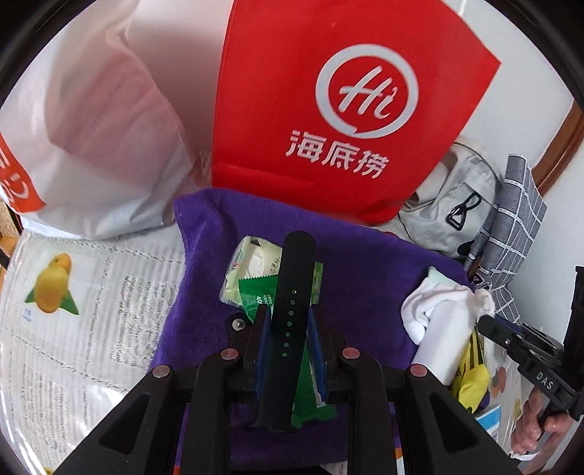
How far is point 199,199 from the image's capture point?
172 mm

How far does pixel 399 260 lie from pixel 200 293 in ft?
0.687

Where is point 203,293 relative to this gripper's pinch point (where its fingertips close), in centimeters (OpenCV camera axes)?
(-6.1, -0.7, 2.0)

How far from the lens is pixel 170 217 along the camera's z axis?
0.195 m

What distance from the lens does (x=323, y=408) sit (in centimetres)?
14.3

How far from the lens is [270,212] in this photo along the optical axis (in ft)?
0.653

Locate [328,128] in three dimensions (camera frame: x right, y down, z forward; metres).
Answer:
(0.033, -0.102, 0.161)

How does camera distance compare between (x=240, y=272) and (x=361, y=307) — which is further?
(x=361, y=307)

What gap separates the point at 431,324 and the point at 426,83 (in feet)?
0.728

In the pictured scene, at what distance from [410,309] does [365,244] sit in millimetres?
86

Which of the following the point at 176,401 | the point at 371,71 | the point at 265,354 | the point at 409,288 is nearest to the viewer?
the point at 176,401

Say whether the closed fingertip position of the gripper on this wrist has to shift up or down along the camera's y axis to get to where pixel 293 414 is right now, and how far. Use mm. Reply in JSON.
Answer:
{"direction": "down", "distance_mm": 87}

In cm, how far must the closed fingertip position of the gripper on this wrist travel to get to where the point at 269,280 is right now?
3.8

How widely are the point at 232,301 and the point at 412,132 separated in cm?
20.9

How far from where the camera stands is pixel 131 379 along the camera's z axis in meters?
0.122

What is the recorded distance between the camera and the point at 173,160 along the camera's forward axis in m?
0.170

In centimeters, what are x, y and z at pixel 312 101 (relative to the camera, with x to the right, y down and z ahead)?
(1.8, -11.5, 14.1)

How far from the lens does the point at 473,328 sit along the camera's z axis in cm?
15.7

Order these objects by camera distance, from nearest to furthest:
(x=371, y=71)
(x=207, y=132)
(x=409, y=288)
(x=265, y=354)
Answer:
(x=265, y=354) → (x=371, y=71) → (x=207, y=132) → (x=409, y=288)

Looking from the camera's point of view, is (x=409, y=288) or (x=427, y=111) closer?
(x=427, y=111)

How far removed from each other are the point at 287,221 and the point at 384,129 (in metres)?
0.122

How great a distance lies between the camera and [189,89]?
7.29 inches

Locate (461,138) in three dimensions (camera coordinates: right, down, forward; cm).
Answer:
(21.7, -14.5, 19.0)

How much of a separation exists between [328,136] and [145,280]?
0.656 ft

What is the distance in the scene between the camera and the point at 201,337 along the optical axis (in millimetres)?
139

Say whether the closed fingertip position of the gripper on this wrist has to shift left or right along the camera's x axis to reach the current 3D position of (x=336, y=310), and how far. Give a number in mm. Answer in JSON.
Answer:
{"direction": "right", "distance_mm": 44}

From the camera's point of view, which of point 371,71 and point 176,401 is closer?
point 176,401
